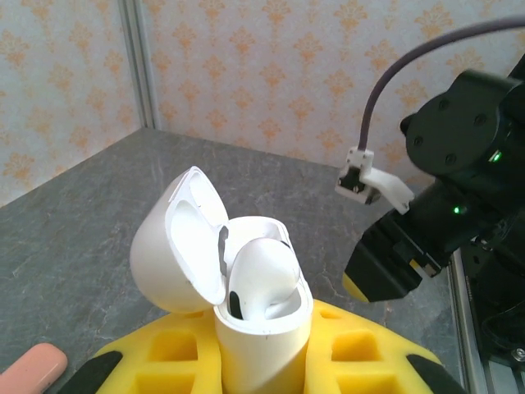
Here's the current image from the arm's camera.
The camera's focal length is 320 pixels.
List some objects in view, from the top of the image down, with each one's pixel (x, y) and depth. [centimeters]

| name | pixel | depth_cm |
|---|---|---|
| white earbud | [265, 272] | 6.8 |
| pink plastic object | [42, 364] | 31.2 |

